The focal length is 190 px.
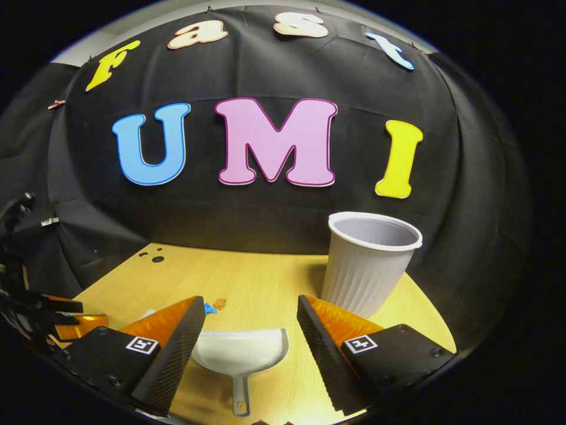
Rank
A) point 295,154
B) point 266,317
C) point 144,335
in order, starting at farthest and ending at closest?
point 295,154, point 266,317, point 144,335

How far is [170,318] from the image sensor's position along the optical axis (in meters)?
0.087

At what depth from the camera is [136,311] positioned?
330 mm

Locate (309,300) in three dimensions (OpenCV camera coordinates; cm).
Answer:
(2.4, 7.7, 13.3)

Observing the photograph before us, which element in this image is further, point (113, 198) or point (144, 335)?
point (113, 198)

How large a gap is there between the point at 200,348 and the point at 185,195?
0.549 meters

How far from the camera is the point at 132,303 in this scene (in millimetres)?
355

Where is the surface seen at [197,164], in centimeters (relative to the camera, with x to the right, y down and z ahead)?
(-27.5, -18.2, 55.3)

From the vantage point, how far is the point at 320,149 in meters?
0.556

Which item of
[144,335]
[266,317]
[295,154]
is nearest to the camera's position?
[144,335]

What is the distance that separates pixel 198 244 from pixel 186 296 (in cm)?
29.0

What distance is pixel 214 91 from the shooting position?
458 mm

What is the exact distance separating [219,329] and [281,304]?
18.4 cm

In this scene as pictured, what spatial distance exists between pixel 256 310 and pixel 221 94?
0.732m

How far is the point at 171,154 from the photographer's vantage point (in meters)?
0.515

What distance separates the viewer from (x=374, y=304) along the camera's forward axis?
356mm

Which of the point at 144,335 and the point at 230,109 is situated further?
the point at 230,109

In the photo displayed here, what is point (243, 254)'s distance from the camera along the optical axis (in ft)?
2.360

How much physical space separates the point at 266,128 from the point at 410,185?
57.5cm

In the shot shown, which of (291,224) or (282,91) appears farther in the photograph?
(291,224)

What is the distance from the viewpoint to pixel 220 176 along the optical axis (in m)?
0.573

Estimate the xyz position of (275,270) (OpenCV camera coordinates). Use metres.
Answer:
(-0.021, 0.226, 0.629)

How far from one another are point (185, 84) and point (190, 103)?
0.306 feet
